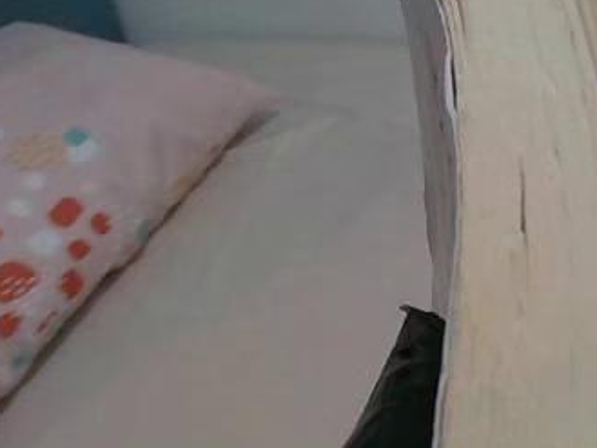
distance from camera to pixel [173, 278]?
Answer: 0.790 m
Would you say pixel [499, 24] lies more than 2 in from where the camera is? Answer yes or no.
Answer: yes
